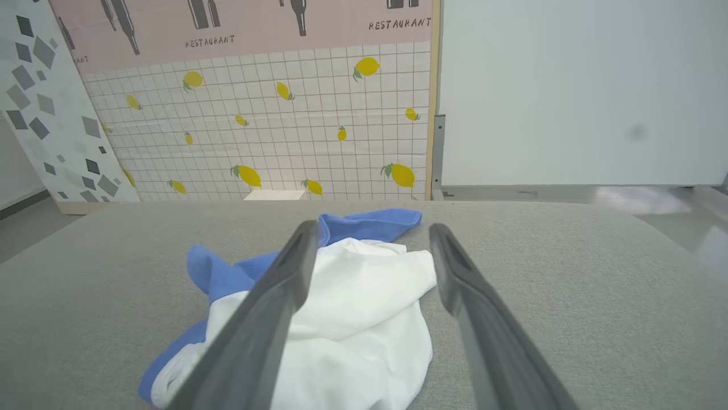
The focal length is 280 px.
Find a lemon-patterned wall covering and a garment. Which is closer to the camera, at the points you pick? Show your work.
Lemon-patterned wall covering: pixel (304, 118), depth ≈ 94.3 cm
Garment: pixel (220, 279), depth ≈ 21.4 cm
Compare the depths: 21.4 < 94.3
Answer: garment
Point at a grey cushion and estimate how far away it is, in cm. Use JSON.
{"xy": [615, 299], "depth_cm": 28.8}
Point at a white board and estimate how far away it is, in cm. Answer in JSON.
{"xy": [584, 80], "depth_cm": 90.4}
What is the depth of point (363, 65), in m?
0.842
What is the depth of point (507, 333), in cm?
6.5
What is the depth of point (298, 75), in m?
0.878
